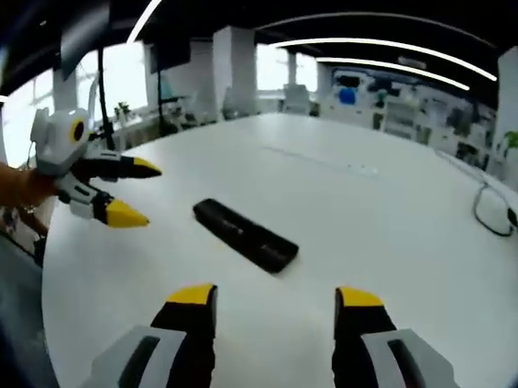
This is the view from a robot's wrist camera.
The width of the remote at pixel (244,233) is 0.04 m.
